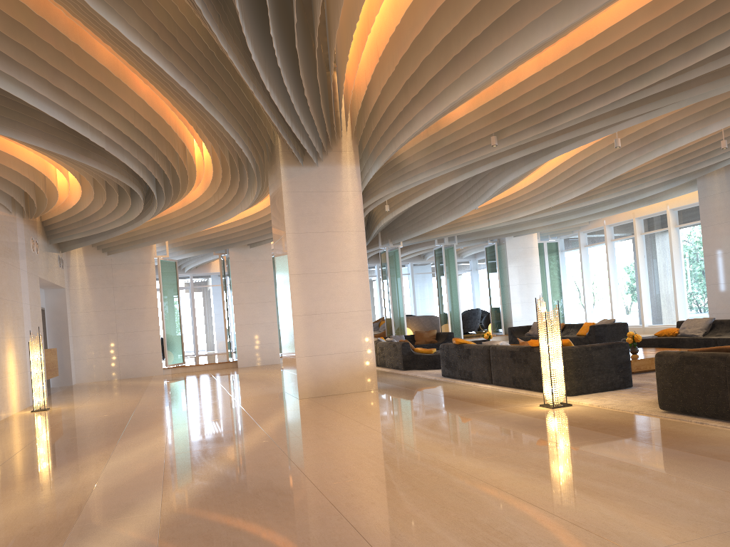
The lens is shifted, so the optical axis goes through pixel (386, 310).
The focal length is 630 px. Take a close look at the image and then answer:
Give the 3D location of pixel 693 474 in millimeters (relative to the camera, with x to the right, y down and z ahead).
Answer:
(1874, 1009, 3867)

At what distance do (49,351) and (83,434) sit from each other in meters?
7.51

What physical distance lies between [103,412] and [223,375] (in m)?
6.02

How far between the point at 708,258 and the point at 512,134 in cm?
690

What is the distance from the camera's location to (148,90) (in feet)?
25.2

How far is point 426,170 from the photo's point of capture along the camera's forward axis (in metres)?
11.0

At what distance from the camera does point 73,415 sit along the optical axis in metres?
9.76

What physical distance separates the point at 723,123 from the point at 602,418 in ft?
19.2

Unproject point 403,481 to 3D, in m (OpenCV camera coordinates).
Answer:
(0.11, 1.16, 4.25)

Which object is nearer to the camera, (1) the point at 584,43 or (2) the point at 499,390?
(1) the point at 584,43

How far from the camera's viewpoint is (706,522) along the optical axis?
3049 mm

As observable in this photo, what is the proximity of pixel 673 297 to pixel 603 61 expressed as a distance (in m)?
12.7

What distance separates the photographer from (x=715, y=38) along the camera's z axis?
20.8 feet

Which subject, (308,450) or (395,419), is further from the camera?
(395,419)

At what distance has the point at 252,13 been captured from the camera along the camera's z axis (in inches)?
229

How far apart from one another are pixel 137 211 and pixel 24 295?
2.69m

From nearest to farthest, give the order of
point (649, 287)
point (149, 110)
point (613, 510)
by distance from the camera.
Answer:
point (613, 510) → point (149, 110) → point (649, 287)

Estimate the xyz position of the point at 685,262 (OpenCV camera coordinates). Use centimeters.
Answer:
(830, -132, 1758)

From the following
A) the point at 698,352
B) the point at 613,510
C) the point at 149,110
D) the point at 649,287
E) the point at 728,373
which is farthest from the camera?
the point at 649,287

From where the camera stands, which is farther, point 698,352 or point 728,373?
point 698,352

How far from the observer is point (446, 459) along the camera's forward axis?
480 centimetres

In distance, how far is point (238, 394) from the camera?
1084 centimetres

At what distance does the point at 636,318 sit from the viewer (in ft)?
64.3
